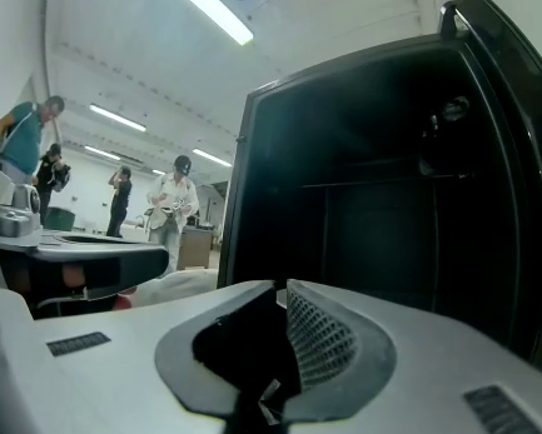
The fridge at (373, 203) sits 18.2 in from the camera.
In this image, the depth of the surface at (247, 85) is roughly 101.5 in.
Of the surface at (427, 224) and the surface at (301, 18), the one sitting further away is the surface at (301, 18).
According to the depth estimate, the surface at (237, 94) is 109.4 in from the camera.
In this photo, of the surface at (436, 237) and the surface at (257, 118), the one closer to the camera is the surface at (257, 118).
